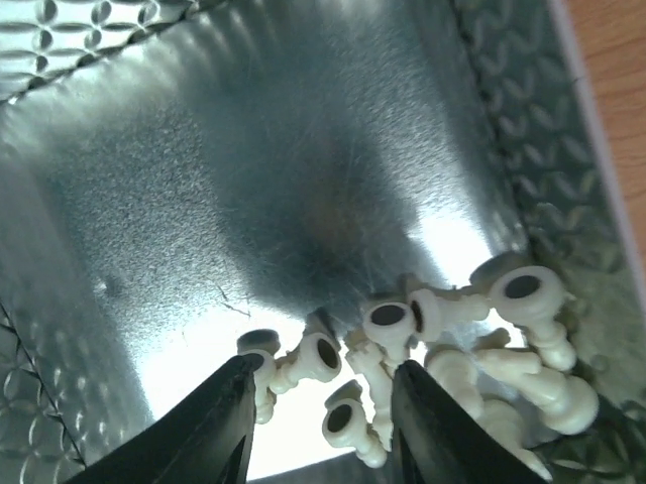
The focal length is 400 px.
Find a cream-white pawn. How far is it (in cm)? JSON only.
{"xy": [566, 400], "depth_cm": 12.0}
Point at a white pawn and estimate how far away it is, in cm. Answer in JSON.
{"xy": [346, 429], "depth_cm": 12.3}
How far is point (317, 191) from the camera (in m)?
0.126
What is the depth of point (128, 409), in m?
0.139
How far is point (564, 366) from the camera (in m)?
0.122
